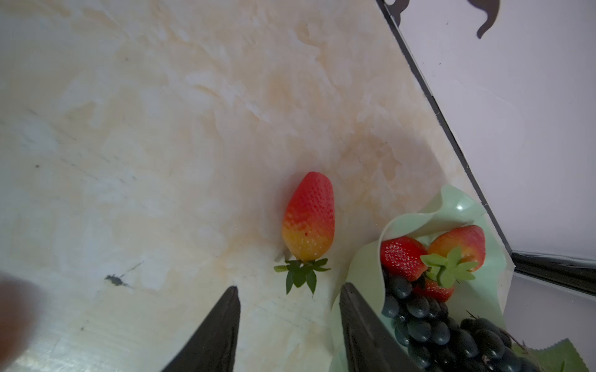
Is pixel x=369, y=141 less than 40 centimeters out from the lens? Answer yes or no.
yes
Is pixel x=486, y=266 less than 50 centimeters out from the lens? Answer yes or no.
yes
Is pixel x=476, y=64 less than 60 centimeters out from the lens? Answer yes or no.
yes
Is pixel x=422, y=166 less than 10 centimeters out from the lens? Answer yes or no.
no
